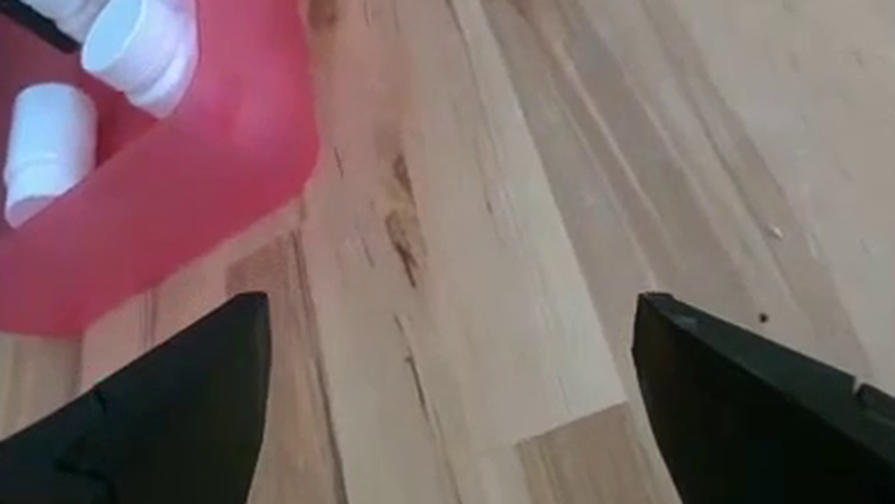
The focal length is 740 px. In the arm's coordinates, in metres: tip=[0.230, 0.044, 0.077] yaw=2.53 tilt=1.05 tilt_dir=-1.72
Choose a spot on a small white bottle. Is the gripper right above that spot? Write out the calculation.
Small white bottle: pixel (138, 53)
Going straight down, the gripper lands at: (682, 434)
Gap right in the picture ≈ -0.140 m
Gap up in the picture ≈ 0.137 m
Picture right, in the arm's axes = (cos(yaw), sin(yaw)) = (cos(2.53), sin(2.53)) = (-0.819, 0.574)
Picture up, in the arm's axes = (-sin(yaw), cos(yaw)) = (-0.574, -0.819)
Move = gap right * picture right + gap up * picture up = -0.140 * (-0.819, 0.574) + 0.137 * (-0.574, -0.819) = (0.036, -0.193) m
Target = tip + move = (0.230, 0.044) + (0.036, -0.193) = (0.266, -0.149) m
Distance to move = sqrt(0.036^2 + (-0.193)^2) = 0.196 m
Lined up (within 0.02 m)? 0.196 >= 0.02, so no
